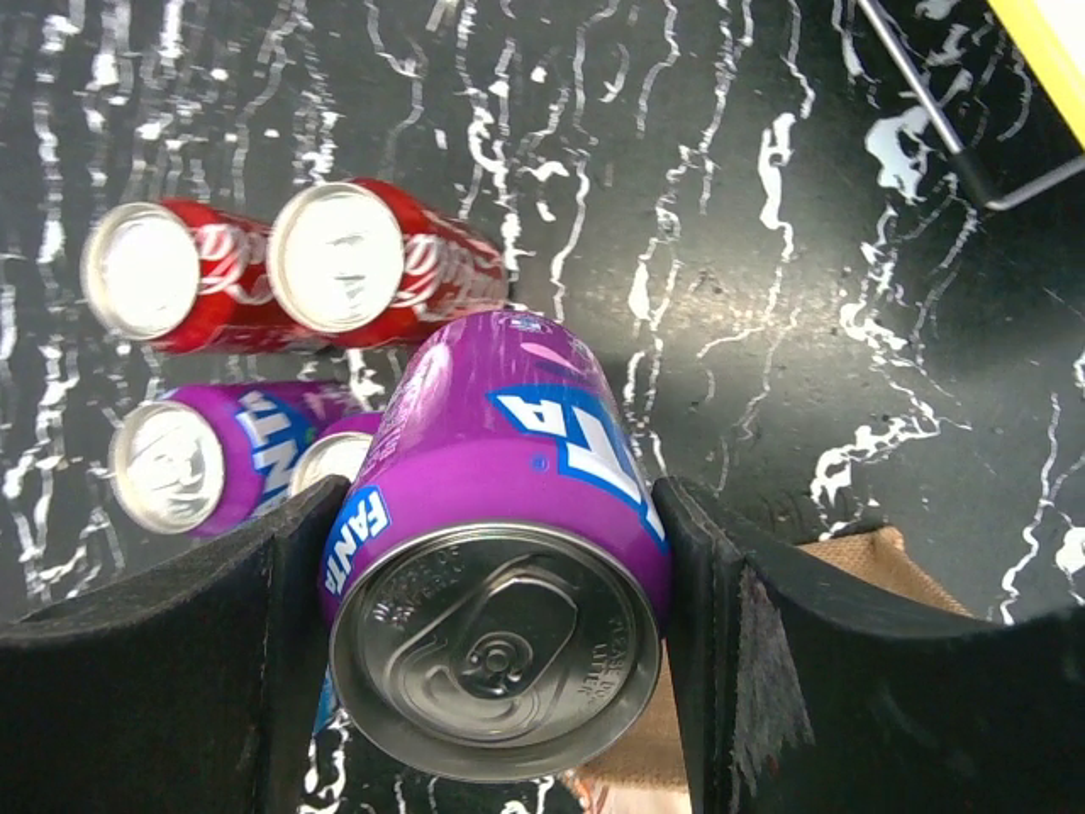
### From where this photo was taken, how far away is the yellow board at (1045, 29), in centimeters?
about 16 centimeters

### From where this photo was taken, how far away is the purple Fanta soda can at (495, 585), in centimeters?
about 10 centimeters

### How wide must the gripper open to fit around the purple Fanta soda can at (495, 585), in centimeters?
about 6 centimeters

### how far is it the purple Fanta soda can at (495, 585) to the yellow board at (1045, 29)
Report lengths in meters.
about 0.18 meters

